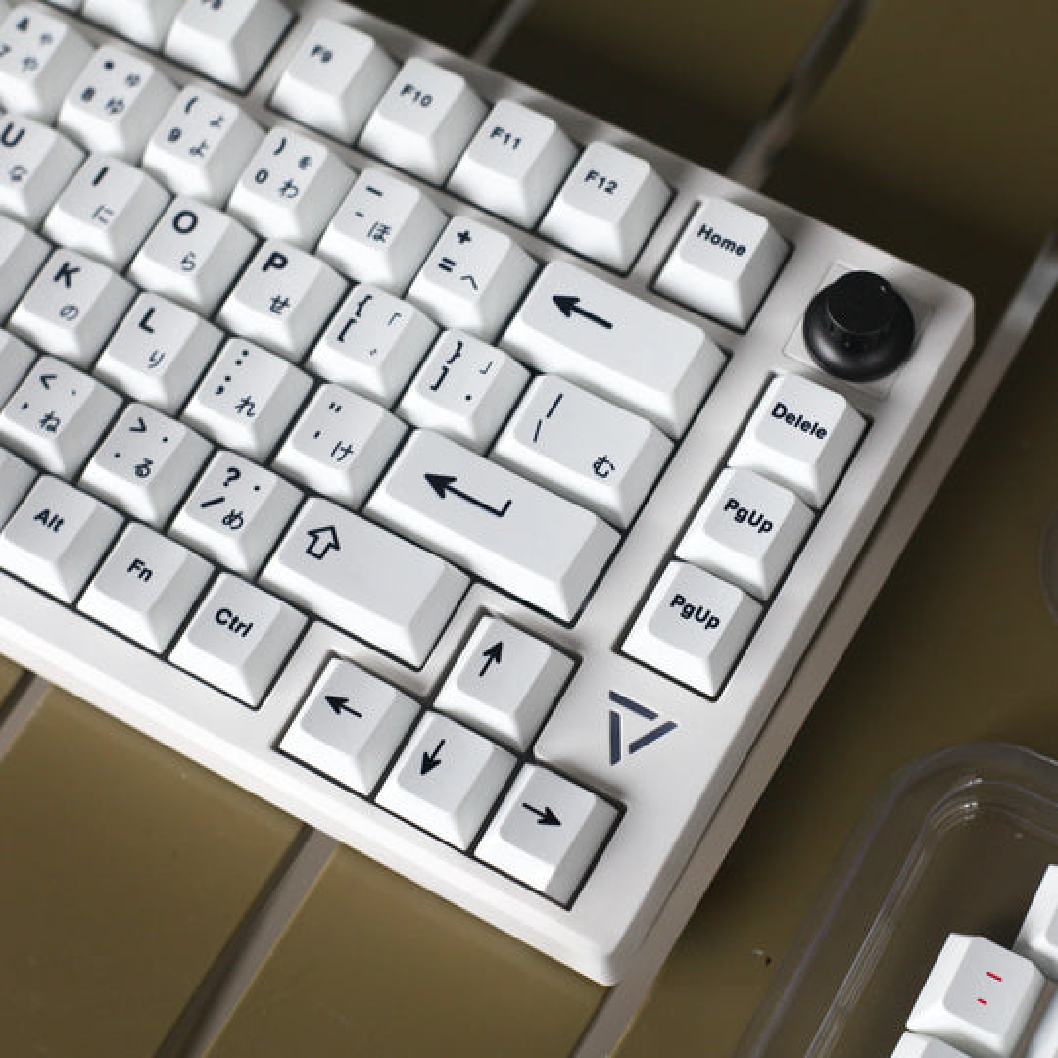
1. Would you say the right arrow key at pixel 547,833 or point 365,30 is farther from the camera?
Point 365,30.
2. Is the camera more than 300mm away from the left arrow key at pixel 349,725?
Yes.
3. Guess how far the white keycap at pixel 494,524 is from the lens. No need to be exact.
399mm.
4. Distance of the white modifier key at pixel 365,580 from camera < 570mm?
Yes.
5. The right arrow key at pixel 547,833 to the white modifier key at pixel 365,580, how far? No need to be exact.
54mm.
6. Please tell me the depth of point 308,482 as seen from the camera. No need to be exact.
408mm.
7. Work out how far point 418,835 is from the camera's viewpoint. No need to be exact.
386mm.
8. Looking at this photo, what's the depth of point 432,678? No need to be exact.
395mm.
